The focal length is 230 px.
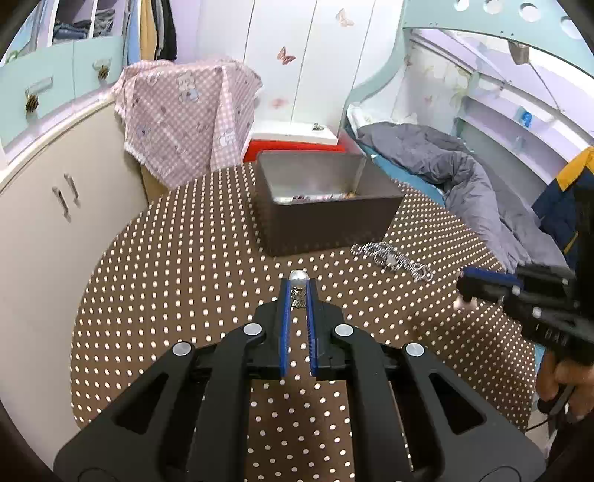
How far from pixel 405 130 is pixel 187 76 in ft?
4.340

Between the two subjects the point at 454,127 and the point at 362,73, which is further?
the point at 454,127

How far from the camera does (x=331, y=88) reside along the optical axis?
4.599ft

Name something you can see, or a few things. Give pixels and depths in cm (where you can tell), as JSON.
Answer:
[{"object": "pink checked cloth", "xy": [186, 111], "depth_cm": 74.0}, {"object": "silver chain bracelet", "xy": [394, 260]}, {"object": "round table", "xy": [186, 278], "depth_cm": 18.7}, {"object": "silver pearl earring", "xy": [299, 278], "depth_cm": 12.0}, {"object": "dark brown box", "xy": [327, 208], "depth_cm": 19.6}]

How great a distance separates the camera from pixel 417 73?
4.304ft

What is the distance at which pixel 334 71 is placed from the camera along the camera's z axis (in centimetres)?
131.2

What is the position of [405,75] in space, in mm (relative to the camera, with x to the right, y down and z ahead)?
(829, -1192, 1333)

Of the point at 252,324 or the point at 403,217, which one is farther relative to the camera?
the point at 403,217

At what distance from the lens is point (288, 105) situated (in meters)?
1.459

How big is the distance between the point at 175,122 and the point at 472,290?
3.299 feet

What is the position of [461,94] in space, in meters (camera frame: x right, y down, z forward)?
(1.491, -1.230, 1.412)

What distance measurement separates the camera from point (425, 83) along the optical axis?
4.483ft

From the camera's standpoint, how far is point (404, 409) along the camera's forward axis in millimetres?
49

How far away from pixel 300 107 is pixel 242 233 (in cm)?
152.4

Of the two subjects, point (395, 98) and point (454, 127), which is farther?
point (454, 127)

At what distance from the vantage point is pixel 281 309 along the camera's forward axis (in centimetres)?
9.4

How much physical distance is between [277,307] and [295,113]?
1.659 m

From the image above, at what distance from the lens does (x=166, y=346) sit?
0.138 metres
